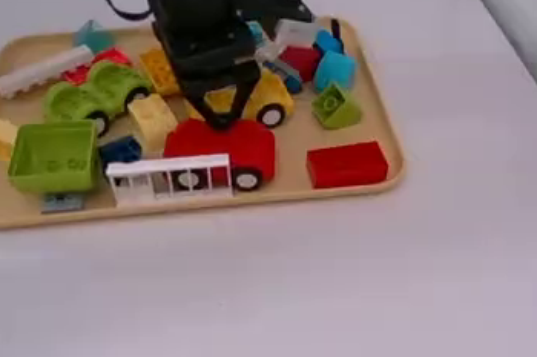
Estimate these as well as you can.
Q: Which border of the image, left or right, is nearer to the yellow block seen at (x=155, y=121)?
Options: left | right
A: left
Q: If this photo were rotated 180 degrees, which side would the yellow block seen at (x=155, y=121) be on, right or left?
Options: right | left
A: right
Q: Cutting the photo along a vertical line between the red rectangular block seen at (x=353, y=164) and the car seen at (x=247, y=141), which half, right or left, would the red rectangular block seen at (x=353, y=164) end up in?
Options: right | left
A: right
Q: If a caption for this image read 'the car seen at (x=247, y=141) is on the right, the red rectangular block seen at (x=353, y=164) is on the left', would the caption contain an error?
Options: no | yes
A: yes
